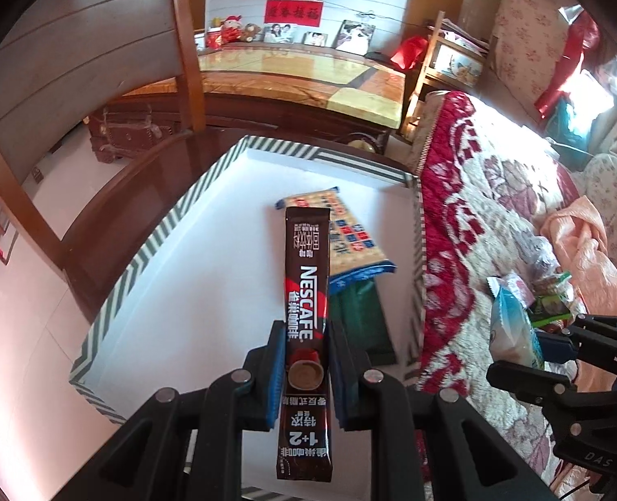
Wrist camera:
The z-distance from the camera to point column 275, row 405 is 70mm.
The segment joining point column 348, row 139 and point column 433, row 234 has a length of 368mm.
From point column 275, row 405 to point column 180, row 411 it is 32mm.
